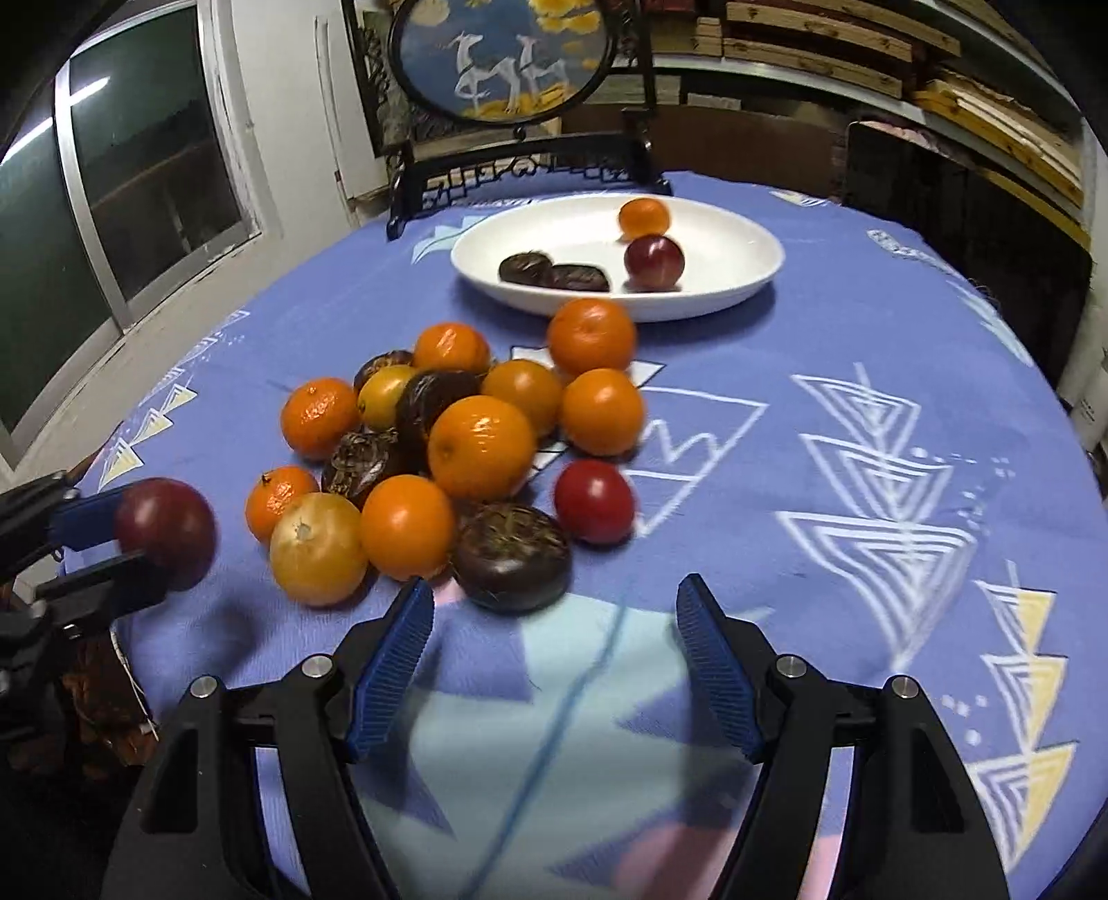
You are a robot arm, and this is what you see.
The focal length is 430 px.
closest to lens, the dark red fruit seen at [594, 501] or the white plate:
dark red fruit
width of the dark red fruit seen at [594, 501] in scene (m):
0.028
